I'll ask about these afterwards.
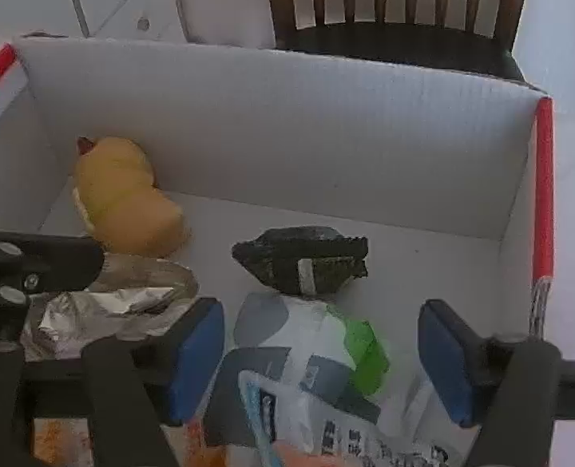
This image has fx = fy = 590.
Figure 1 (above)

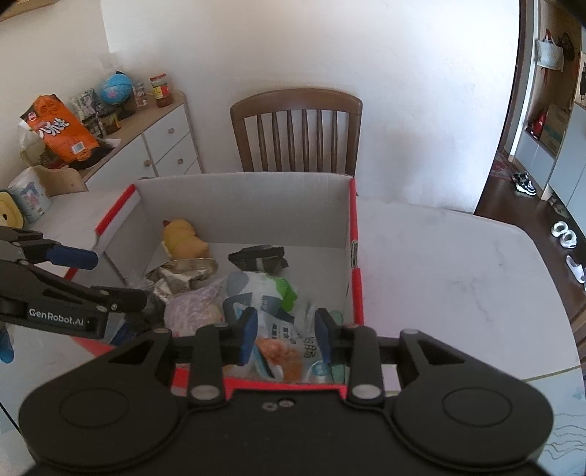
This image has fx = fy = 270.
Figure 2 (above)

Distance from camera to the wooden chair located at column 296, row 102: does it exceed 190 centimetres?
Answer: nope
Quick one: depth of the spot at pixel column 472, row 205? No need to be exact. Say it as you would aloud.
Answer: one hundred three centimetres
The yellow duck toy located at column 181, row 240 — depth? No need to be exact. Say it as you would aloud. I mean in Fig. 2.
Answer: thirty-one centimetres
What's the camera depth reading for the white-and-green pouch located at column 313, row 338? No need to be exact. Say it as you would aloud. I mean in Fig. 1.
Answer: twenty-four centimetres
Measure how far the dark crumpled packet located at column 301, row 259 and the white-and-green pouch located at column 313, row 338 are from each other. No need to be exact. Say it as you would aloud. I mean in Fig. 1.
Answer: three centimetres
